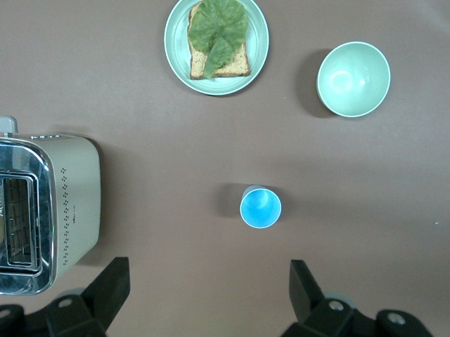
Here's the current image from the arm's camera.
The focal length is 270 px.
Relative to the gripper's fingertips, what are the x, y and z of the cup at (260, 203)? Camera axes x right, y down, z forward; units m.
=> [0.082, 0.007, 0.420]
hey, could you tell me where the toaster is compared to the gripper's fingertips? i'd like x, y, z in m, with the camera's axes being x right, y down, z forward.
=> [-0.253, -0.062, 0.237]
